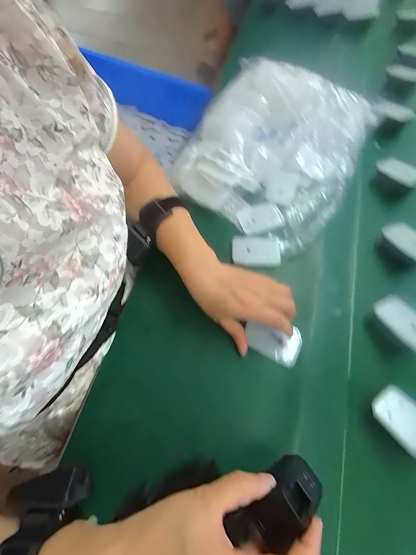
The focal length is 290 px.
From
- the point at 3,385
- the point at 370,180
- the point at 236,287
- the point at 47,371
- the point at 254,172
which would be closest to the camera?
the point at 3,385

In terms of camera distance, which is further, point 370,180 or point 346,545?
point 370,180

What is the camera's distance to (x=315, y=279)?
0.417 m

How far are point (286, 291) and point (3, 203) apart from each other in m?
0.288

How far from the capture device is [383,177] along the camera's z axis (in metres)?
0.494

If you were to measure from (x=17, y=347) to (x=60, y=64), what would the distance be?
0.199 metres

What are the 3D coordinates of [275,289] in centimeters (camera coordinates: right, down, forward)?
(8.1, 1.4, 35.4)

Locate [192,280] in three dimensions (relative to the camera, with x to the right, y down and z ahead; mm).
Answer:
(-19, 4, 357)

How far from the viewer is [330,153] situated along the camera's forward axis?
0.449m

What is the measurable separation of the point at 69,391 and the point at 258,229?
33.0 cm

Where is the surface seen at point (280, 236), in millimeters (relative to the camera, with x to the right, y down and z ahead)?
(108, -60, 438)

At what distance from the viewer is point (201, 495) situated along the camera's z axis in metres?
0.219

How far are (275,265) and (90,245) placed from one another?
0.264 meters

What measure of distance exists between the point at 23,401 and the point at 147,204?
0.817ft

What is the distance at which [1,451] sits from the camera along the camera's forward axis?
362 mm

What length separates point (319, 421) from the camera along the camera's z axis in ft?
1.181

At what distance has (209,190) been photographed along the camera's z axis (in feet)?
1.457

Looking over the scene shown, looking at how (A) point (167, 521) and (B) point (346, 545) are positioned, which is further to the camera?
(B) point (346, 545)

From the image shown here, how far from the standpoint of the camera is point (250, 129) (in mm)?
459

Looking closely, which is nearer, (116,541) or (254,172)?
(116,541)

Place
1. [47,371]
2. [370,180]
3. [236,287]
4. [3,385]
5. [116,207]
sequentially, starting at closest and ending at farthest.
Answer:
[3,385] → [47,371] → [116,207] → [236,287] → [370,180]

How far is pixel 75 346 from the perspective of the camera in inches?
9.82

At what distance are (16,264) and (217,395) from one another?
0.258 metres
